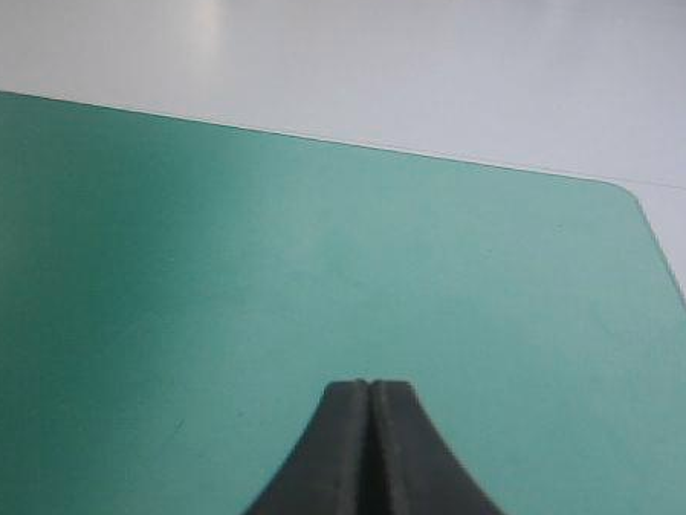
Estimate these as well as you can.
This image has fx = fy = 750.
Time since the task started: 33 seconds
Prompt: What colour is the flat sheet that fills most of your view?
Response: Teal green.

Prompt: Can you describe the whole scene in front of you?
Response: A flat teal-green sheet with a rounded corner fills most of the view, lying on a pale, slightly shiny surface that shows along the top and right. The dark fingers of my gripper reach in from the bottom, close together. Nothing else is on the sheet apart from a few faint marks.

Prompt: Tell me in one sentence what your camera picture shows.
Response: My dark gripper fingers are over an otherwise empty green sheet that lies on a pale surface.

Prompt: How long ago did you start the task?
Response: 33 seconds ago.

Prompt: For my depth test, please say which of the teal-green cover near (173, 304) and the spot at pixel (275, 505) is the farther object.
Response: the teal-green cover near (173, 304)

